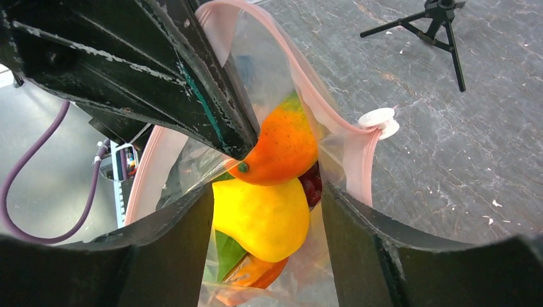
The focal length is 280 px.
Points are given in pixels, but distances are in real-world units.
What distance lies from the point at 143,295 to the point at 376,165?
0.366m

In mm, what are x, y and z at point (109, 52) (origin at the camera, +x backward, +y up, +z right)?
(-87, 32, -51)

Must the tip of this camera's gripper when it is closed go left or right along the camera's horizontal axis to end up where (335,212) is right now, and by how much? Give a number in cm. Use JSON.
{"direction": "right", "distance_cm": 2.8}

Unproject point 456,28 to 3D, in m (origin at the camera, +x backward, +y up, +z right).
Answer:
(-0.463, 0.213, 0.315)

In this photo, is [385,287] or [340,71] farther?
[340,71]

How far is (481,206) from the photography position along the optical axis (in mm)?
344

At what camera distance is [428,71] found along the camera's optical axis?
0.436 metres

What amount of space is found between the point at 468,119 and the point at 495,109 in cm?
4.4

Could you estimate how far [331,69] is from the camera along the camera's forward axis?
18.19 inches

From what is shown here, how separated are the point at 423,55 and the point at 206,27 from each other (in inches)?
18.52

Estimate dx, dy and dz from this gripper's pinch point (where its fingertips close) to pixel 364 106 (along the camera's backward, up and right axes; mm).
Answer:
(-275, 91, 147)

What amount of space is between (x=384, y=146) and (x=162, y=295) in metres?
0.376

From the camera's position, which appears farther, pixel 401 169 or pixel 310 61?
pixel 310 61

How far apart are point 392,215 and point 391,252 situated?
32.5cm

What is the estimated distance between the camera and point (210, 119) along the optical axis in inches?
3.91

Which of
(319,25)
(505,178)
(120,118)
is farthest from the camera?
(319,25)

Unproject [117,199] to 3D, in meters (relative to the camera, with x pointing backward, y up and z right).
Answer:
(-0.412, -0.067, -0.229)

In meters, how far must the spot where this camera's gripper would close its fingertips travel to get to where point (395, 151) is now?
0.299

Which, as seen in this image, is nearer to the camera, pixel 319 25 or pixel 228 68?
pixel 228 68

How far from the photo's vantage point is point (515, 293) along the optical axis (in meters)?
0.035

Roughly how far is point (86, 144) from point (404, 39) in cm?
56.6

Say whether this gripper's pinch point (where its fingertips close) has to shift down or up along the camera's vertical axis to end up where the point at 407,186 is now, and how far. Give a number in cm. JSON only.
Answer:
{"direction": "down", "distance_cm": 2.6}

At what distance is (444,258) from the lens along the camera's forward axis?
44 millimetres

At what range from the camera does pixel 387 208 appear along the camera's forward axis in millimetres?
359

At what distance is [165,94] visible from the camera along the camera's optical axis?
0.318ft

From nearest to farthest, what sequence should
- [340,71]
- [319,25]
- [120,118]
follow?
[120,118] → [340,71] → [319,25]

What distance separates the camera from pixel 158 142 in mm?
123
